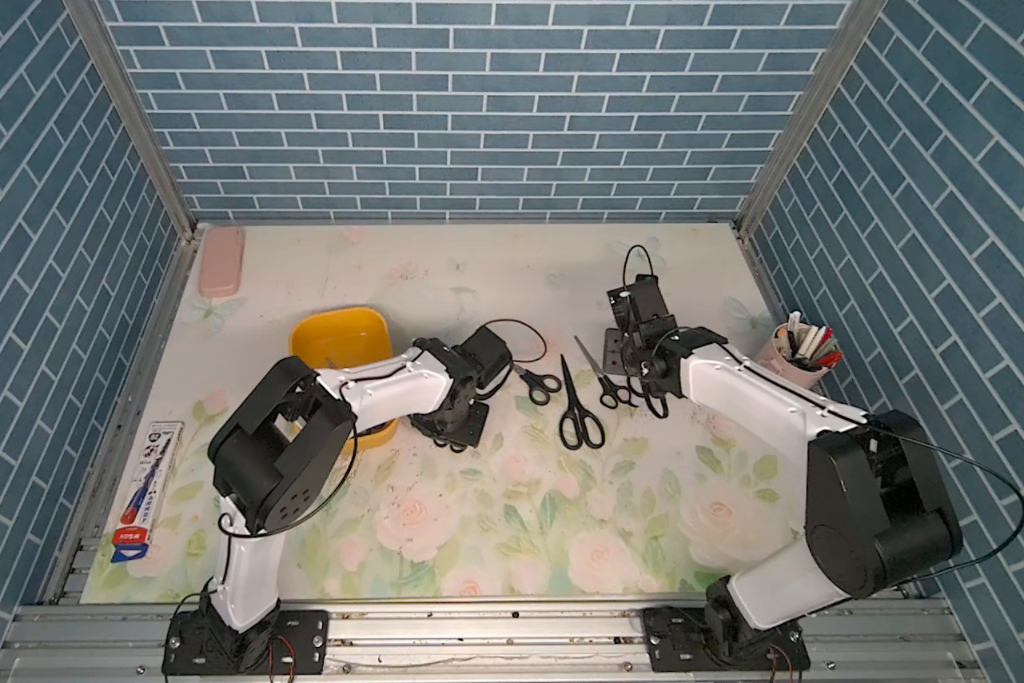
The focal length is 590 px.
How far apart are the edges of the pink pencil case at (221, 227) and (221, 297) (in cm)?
16.9
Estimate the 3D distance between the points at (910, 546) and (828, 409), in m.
0.112
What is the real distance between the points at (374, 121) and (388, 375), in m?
0.617
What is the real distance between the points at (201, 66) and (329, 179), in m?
0.308
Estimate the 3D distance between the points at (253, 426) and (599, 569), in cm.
55.7
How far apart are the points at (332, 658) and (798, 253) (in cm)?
103.5
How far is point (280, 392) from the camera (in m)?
0.525
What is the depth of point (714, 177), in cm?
119.3
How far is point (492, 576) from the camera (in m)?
0.813
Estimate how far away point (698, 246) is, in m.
1.223
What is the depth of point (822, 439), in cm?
48.1
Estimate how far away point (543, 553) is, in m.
0.827
